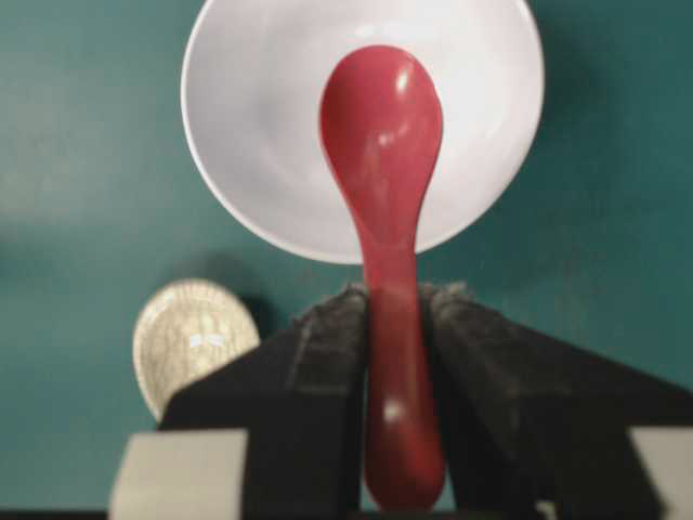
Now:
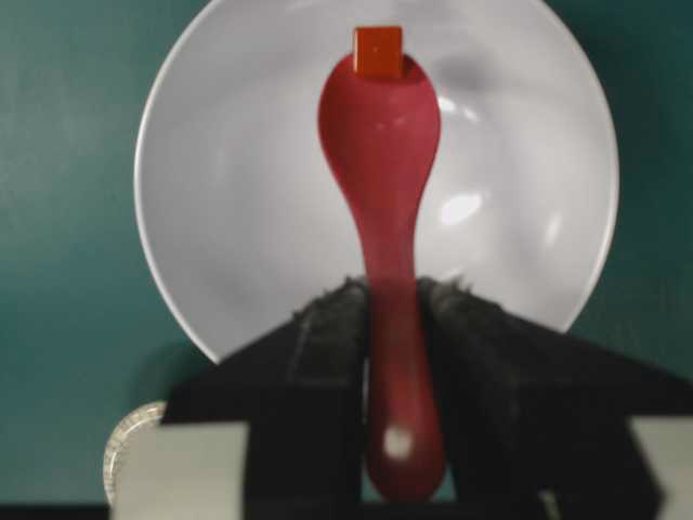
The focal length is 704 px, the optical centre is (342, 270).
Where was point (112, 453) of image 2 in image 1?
[143, 329]
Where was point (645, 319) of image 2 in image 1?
[586, 215]
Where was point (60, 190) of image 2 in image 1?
[109, 126]
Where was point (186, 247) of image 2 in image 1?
[216, 133]
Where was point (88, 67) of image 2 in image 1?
[137, 31]
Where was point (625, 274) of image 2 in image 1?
[567, 179]
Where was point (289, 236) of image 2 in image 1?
[296, 147]
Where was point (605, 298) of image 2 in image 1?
[553, 199]
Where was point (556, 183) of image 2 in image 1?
[502, 85]
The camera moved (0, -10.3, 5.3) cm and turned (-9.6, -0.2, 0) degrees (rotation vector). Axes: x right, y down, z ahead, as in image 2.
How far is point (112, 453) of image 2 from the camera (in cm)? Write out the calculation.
Same point in image 1: (143, 329)
Lens distortion: small
Without the rotation = (143, 329) rotated by (9.6, 0.2, 0) degrees = (146, 211)
Shift in y = 211 - 453 = -242 px
Pixels from centre = 211 - 270 = -59 px
Depth = (focal length × move down - pixels from centre × move ahead) / shift = (704 × (-10.3) - (-59) × 5.3) / (-242) = (-7251.2 - (-312.7)) / (-242) = -6938.5 / (-242) = 28.7 cm
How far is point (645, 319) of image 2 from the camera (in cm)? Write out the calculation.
Same point in image 1: (586, 215)
Lens distortion: small
Without the rotation = (586, 215) rotated by (9.6, 0.2, 0) degrees = (596, 93)
Shift in y = 93 - 319 = -226 px
Pixels from centre = 93 - 270 = -177 px
Depth = (focal length × move down - pixels from centre × move ahead) / shift = (704 × (-10.3) - (-177) × 5.3) / (-226) = (-7251.2 - (-938.1)) / (-226) = -6313.1 / (-226) = 27.9 cm
